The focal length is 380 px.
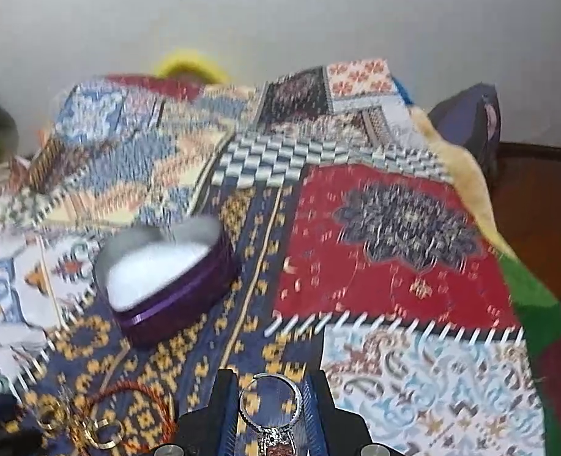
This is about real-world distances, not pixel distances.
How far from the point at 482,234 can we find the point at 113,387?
28.5 centimetres

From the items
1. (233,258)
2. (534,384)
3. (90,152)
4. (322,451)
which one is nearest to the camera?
(322,451)

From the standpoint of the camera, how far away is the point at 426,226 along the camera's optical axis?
26.9 cm

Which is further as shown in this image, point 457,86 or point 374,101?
point 457,86

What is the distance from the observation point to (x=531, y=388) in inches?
6.19

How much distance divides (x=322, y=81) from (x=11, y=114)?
154.3 cm

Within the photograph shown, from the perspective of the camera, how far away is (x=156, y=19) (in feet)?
4.112

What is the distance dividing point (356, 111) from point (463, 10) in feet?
3.426

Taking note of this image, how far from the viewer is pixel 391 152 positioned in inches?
17.48

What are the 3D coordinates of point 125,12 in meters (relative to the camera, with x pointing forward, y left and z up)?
(1.219, 0.581, 0.870)

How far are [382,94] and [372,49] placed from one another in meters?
0.823

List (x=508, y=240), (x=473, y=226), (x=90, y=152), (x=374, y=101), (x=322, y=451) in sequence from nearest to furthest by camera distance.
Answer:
(x=322, y=451) < (x=473, y=226) < (x=90, y=152) < (x=374, y=101) < (x=508, y=240)

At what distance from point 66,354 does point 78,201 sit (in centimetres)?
20.6

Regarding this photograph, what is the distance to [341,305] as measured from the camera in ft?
0.708

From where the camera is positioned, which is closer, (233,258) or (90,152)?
(233,258)

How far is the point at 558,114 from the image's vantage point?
4.612 ft

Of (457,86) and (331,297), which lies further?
(457,86)

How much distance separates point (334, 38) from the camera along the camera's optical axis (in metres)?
1.312

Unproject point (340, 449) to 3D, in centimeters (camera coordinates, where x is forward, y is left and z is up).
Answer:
(7.3, -1.4, -4.9)

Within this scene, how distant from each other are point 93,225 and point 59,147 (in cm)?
36.9

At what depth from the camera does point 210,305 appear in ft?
0.763

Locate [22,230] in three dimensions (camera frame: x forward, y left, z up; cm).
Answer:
(32.3, 26.3, 0.8)

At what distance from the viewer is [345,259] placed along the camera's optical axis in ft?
0.817
